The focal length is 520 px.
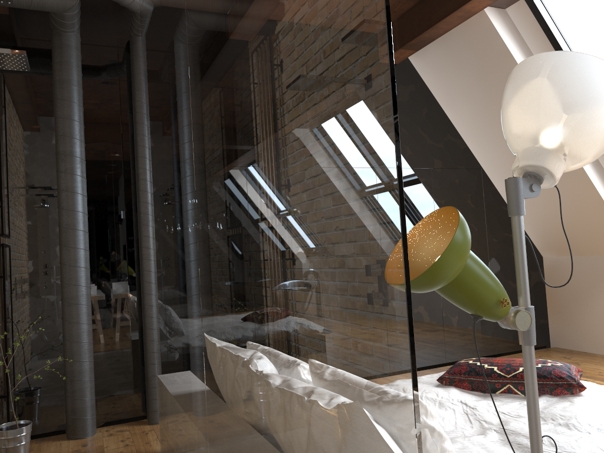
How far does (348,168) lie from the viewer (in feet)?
3.00

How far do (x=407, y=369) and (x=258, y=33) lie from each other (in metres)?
0.92

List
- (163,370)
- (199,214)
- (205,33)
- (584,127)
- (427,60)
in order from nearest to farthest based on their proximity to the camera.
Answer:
1. (584,127)
2. (205,33)
3. (199,214)
4. (163,370)
5. (427,60)

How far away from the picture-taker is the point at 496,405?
2.65 meters

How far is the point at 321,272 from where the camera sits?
103cm

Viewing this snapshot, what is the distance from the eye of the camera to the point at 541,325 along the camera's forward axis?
19.1 ft

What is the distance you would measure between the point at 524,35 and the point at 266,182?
4073 mm

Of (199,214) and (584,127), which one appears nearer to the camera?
(584,127)

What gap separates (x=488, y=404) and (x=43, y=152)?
3505 millimetres

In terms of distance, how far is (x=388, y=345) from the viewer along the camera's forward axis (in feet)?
2.68

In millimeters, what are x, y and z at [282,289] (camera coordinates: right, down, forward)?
(-45, 149, 1229)

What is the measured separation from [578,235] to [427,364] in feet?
6.62

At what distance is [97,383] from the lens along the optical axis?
3995 mm

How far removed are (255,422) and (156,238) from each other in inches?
74.4

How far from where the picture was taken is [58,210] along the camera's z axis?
3.81 metres

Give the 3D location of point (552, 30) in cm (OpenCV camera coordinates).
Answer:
(205, -160, 428)

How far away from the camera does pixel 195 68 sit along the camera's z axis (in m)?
1.99

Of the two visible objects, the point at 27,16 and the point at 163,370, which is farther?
the point at 27,16

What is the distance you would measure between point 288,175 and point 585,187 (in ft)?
14.8

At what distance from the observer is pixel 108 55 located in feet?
13.8

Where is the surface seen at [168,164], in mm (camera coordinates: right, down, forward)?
(-672, -313, 2632)

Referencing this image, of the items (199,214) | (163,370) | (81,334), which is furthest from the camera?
(81,334)

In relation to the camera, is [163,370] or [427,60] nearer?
[163,370]
